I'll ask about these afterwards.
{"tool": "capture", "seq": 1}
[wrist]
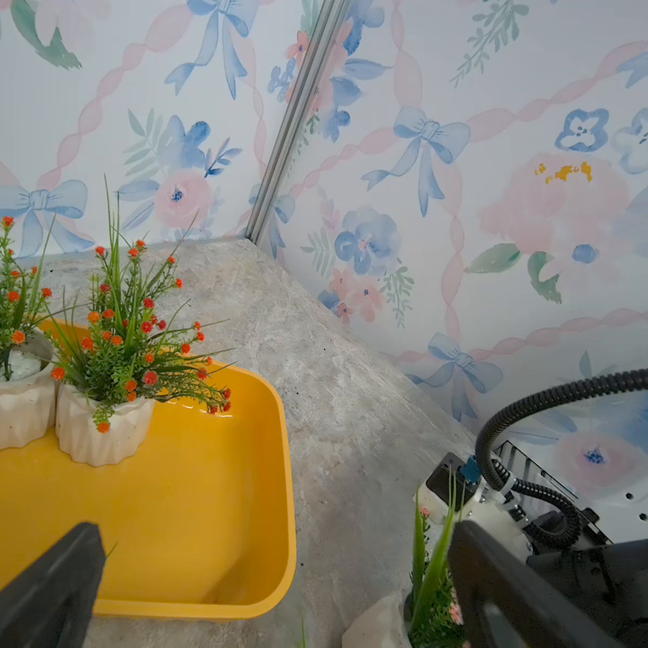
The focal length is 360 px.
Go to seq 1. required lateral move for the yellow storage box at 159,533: left
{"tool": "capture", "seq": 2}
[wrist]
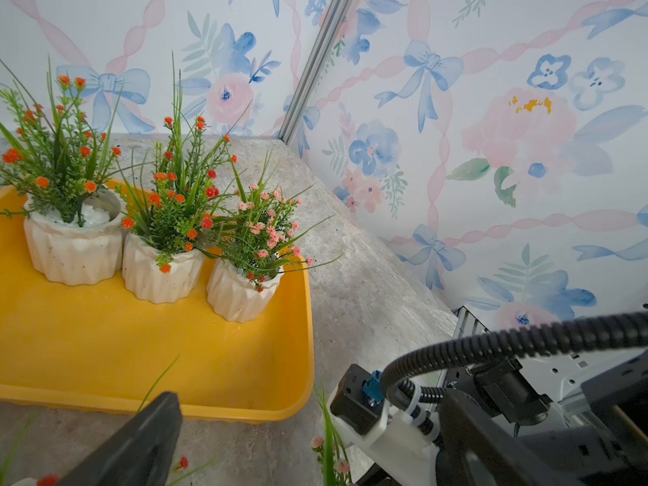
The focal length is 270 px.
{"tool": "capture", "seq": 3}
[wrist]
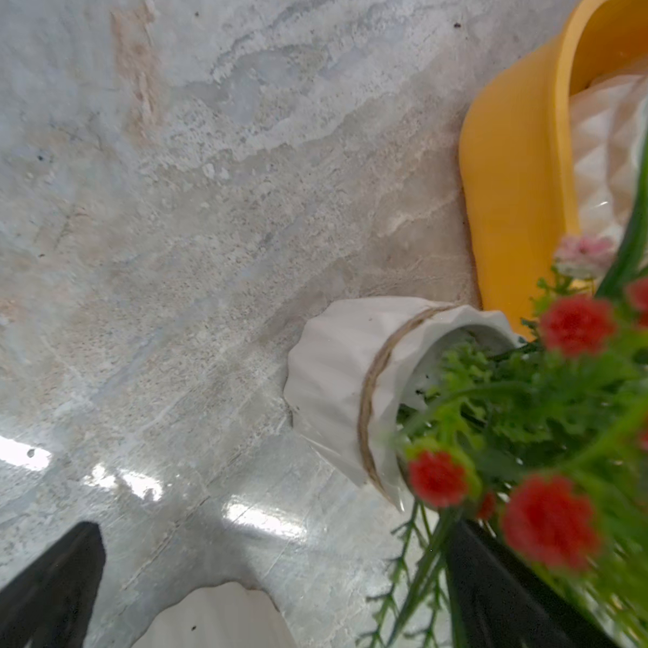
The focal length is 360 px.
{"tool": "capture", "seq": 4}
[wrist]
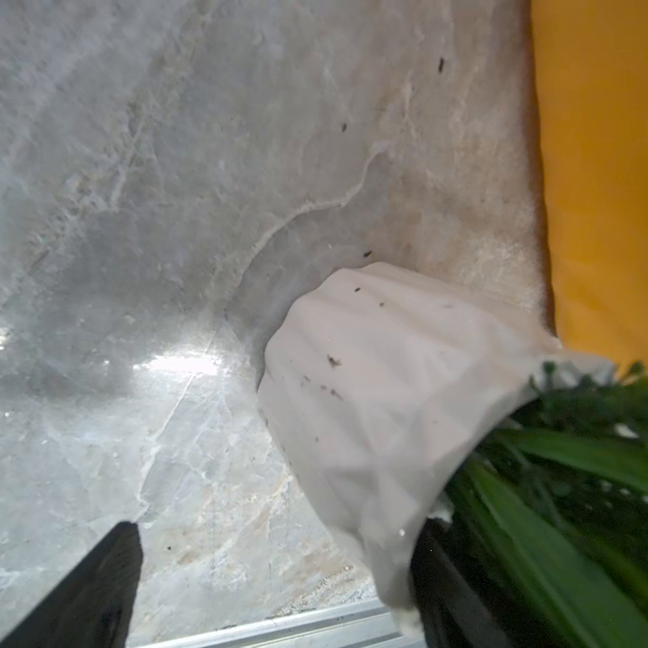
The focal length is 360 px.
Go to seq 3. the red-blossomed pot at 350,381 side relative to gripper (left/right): right
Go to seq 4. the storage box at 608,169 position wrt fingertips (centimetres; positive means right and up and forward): [11, 8, 7]
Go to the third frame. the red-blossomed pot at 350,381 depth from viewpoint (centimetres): 14
